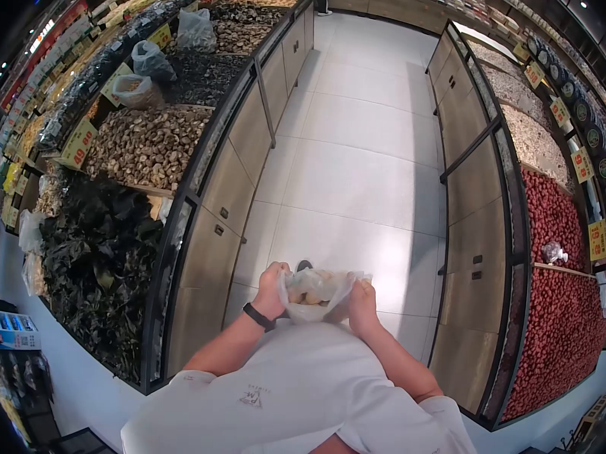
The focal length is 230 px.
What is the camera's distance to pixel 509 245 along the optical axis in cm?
78.1

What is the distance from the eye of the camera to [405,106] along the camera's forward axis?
1931 mm

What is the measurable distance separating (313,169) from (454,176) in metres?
1.105

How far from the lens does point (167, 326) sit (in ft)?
2.427

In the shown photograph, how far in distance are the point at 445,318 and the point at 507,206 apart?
802 millimetres

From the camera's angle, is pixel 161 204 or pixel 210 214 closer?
pixel 161 204

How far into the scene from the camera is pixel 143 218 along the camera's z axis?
2.377 feet

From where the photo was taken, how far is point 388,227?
5.342 feet

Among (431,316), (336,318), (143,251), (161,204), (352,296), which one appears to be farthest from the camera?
(431,316)

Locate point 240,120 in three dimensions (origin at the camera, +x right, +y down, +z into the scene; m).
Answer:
(-0.320, -0.538, 1.063)

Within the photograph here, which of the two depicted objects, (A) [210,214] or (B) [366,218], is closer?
(A) [210,214]

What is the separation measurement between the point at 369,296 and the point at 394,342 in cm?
11.3

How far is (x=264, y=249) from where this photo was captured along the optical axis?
5.235ft

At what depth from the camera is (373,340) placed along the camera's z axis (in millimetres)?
406

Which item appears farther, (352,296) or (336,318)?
(336,318)

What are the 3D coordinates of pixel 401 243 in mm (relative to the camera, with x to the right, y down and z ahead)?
(711, 114, 1578)

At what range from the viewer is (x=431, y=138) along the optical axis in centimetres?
180.1

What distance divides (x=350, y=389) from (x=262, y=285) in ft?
0.878

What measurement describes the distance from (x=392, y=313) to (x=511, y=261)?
2.805ft

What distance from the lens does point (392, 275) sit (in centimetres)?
152.1

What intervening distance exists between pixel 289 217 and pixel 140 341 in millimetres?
1253

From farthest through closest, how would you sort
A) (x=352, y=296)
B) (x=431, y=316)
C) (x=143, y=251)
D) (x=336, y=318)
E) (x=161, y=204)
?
(x=431, y=316) → (x=161, y=204) → (x=143, y=251) → (x=336, y=318) → (x=352, y=296)

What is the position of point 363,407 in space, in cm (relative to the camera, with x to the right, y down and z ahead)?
(7.2, 22.1, 21.4)
